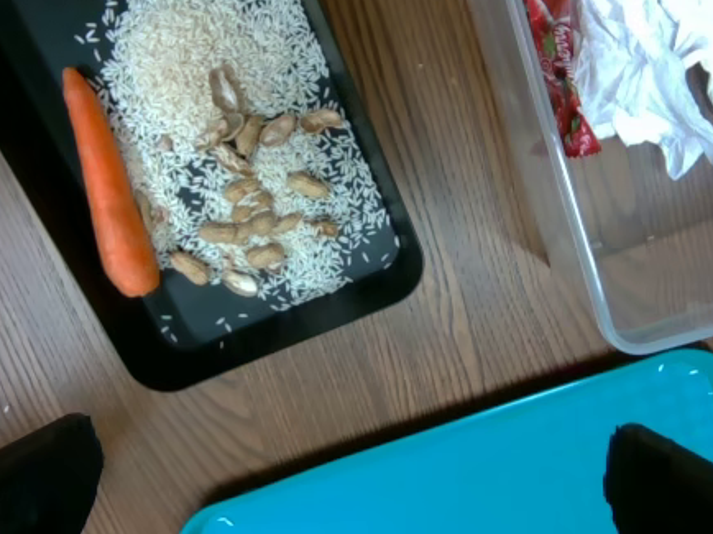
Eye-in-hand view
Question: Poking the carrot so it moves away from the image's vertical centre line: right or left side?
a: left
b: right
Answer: b

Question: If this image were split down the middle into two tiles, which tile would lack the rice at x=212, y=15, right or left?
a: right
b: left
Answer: a

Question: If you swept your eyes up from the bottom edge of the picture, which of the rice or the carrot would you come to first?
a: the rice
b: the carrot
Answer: b

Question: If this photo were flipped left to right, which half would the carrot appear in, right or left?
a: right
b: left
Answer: a

